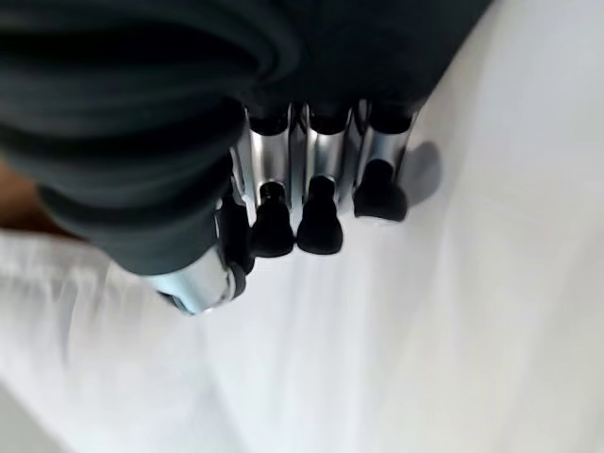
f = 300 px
Looking at the surface at (x=431, y=68) and the surface at (x=216, y=296), the one further back is the surface at (x=216, y=296).
The z-distance from the camera to the surface at (x=353, y=142) is 0.10 m.
Of the two, the surface at (x=564, y=300) and the surface at (x=130, y=160), the farther is the surface at (x=564, y=300).
Measured from the camera, the surface at (x=291, y=173) is 0.11 m away.
The picture puts the surface at (x=458, y=196) at a depth of 0.14 m.
